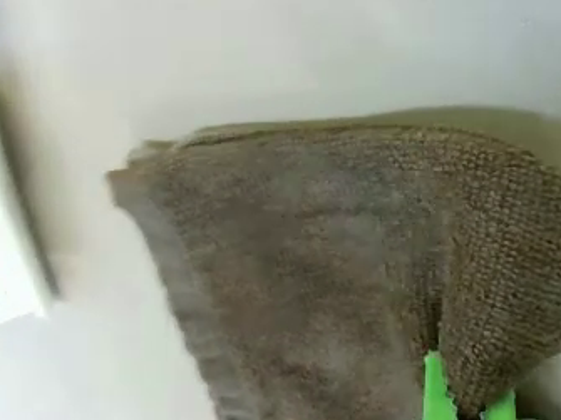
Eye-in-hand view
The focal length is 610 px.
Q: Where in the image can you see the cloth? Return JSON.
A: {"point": [372, 283]}
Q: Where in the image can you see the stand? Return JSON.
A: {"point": null}
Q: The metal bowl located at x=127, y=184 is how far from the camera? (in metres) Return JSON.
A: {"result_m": null}
